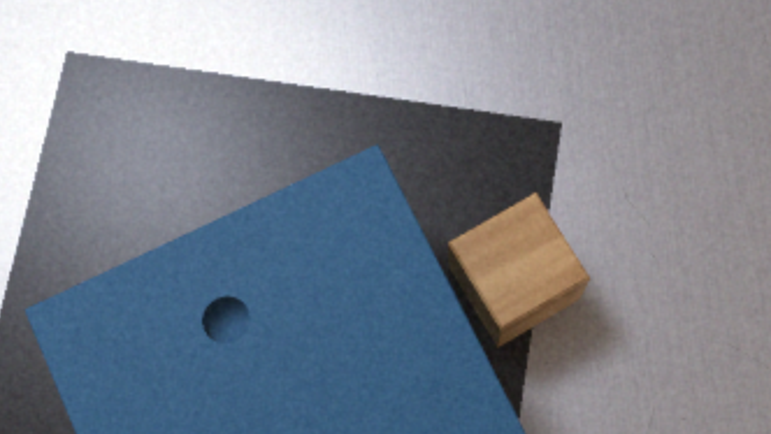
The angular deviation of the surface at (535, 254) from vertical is 90 deg.
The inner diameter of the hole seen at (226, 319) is 1.6 centimetres.
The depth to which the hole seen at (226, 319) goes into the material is 0.8 centimetres.
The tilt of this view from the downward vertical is 18 deg.
